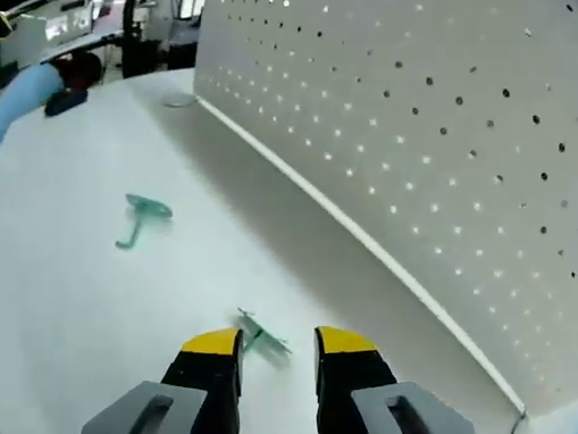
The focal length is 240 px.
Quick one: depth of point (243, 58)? 24.1 cm
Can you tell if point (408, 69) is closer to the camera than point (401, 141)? Yes
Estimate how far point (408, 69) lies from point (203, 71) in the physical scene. 31.0 cm
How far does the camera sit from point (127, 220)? 16.9 cm
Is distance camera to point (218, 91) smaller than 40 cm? Yes
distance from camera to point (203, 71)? 31.2 cm
